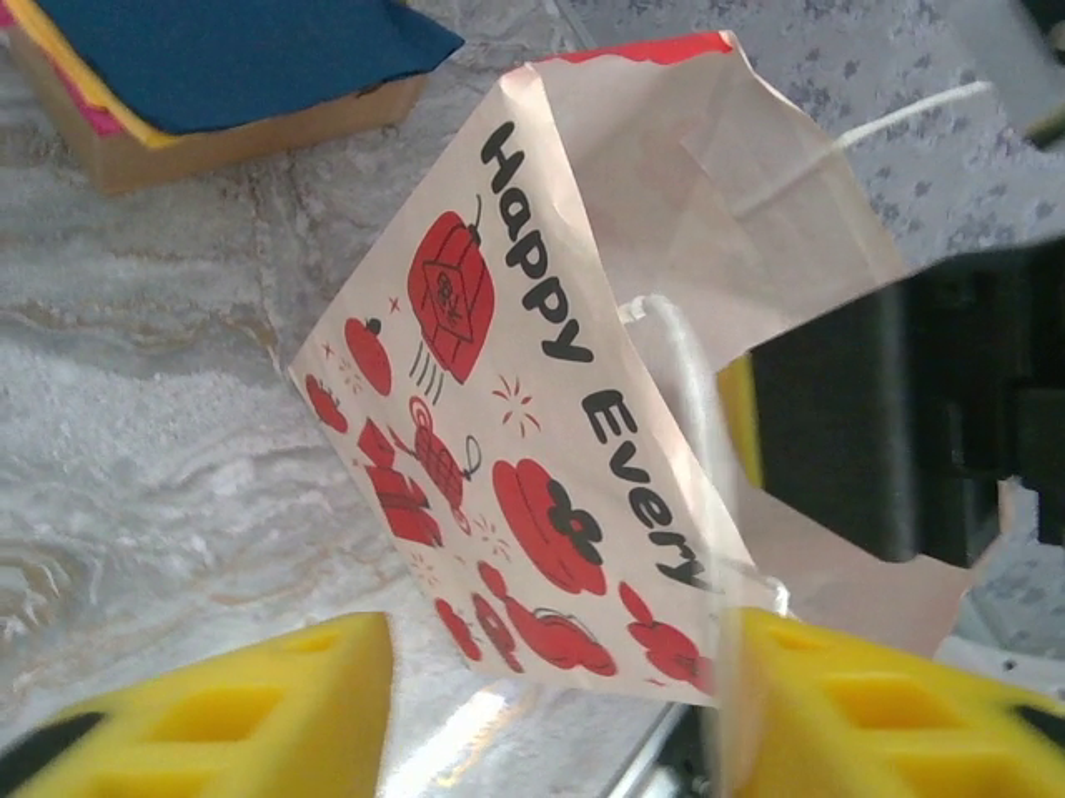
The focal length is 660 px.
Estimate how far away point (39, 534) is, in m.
0.297
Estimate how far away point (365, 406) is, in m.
0.308
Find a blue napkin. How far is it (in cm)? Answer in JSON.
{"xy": [193, 65], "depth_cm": 33.4}
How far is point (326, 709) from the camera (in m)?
0.068
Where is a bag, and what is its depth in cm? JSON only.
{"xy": [483, 391], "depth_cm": 21.9}
